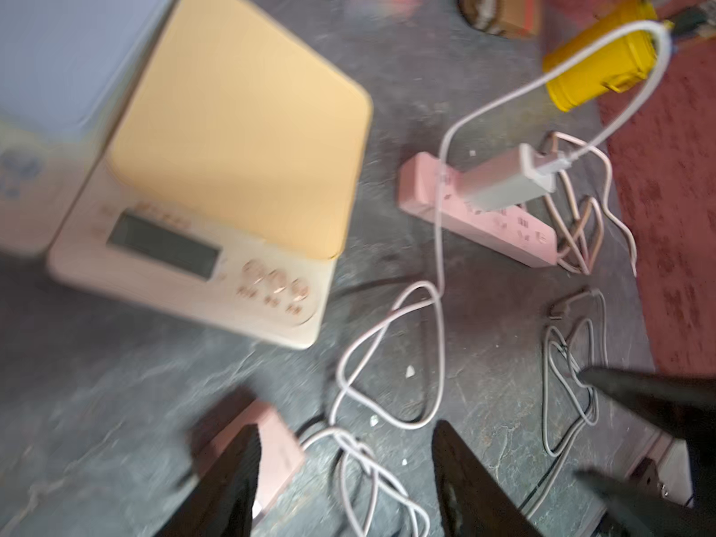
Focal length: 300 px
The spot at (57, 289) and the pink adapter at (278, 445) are 5 in apart.
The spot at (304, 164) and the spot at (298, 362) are 5 in apart.
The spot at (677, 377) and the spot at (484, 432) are 7 in apart.
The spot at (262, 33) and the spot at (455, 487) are 9 in apart.
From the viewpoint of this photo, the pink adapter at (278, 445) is 6 in away.
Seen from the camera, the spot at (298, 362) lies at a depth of 8 in.
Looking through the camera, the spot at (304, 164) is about 7 in away.
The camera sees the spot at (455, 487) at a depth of 3 in.
